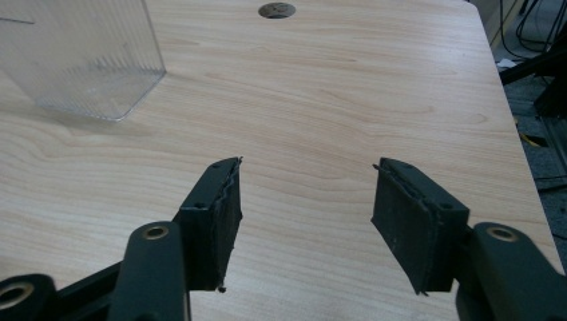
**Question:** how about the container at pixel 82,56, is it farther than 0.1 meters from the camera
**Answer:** Yes.

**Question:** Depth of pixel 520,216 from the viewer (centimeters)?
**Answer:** ~18.3 centimeters.

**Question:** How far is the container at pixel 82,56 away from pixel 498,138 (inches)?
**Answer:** ~12.9 inches.

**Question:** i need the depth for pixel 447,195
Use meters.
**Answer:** ~0.073 meters.

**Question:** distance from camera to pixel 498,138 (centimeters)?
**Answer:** ~22.6 centimeters.

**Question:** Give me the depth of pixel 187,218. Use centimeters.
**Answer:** ~7.0 centimeters.

